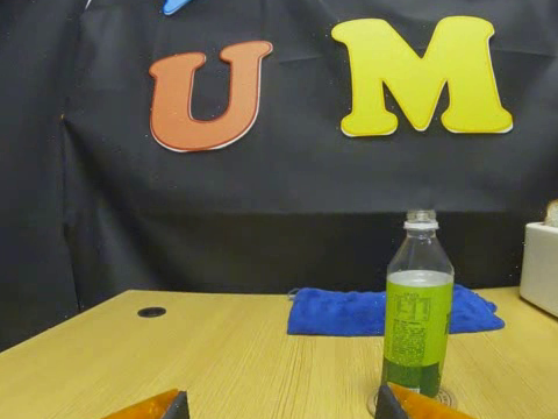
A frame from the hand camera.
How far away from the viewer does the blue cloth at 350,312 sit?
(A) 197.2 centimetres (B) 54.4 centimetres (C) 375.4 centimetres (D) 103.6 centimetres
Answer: (B)
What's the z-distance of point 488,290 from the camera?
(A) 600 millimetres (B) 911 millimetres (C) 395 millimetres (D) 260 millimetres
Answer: (A)
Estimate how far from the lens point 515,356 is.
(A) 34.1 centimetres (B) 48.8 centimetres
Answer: (A)
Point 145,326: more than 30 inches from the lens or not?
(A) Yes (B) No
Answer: (B)
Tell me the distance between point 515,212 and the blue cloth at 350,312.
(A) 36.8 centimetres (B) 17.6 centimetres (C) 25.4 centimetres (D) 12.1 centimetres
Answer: (A)
